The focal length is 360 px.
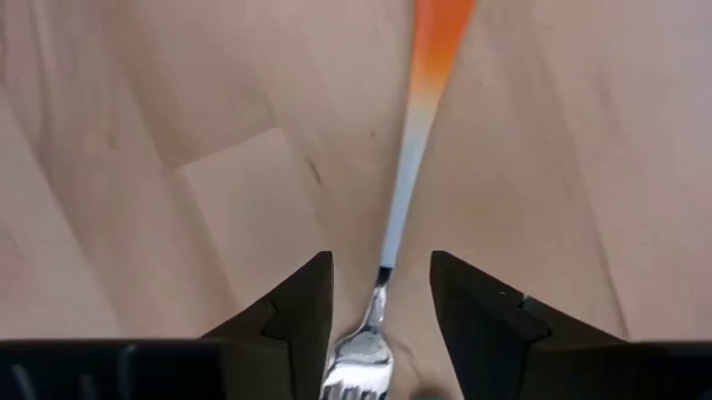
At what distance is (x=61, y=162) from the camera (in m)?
0.14

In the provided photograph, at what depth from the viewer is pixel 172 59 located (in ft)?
0.42

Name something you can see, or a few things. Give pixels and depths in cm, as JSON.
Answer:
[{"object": "orange-handled fork", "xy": [414, 156], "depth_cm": 12.5}]

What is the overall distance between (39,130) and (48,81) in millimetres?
19

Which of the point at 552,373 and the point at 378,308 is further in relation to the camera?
the point at 378,308

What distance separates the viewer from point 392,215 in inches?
5.06

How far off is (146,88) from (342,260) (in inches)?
3.72

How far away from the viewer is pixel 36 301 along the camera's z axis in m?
0.14

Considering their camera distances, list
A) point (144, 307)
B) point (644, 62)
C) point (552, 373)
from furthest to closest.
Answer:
point (144, 307) → point (644, 62) → point (552, 373)

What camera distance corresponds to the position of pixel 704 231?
12.2cm

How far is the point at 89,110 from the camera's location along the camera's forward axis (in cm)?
13.2

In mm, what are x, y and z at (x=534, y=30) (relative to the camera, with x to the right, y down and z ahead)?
(59, -56, 117)

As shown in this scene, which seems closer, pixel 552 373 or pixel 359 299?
pixel 552 373

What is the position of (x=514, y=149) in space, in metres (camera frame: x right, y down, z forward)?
(0.055, -0.018, 0.123)

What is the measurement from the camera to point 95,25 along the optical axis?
0.13m

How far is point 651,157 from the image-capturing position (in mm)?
120

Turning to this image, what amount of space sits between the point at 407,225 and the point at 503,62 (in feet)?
0.21

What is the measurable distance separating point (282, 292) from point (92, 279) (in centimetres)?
11.1
